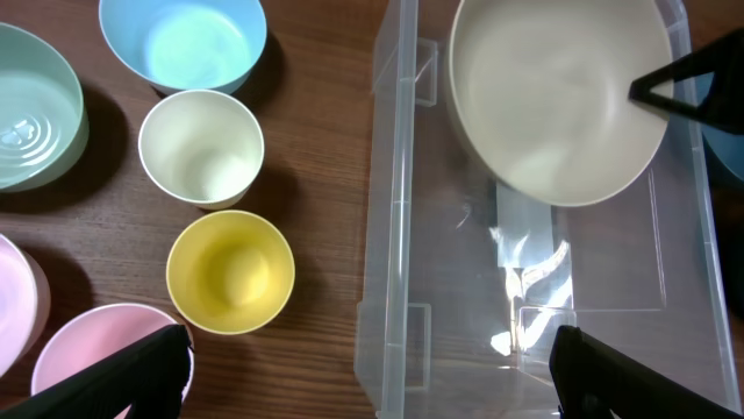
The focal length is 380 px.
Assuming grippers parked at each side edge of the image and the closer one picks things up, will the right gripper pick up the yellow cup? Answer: No
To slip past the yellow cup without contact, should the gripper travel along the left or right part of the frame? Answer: Right
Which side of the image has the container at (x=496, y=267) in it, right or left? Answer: Right
